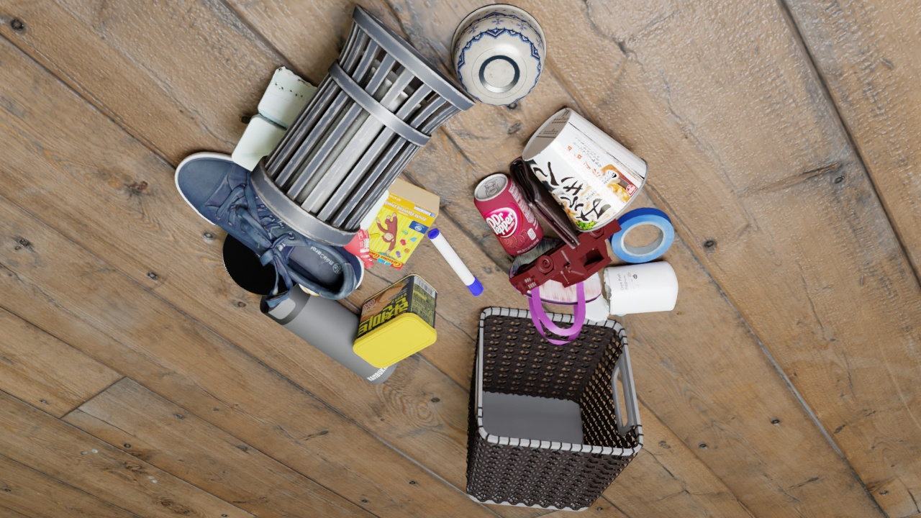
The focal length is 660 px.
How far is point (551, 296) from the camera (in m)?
0.927
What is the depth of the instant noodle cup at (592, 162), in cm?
84.6
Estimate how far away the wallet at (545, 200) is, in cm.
88.2
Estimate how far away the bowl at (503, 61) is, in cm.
77.8
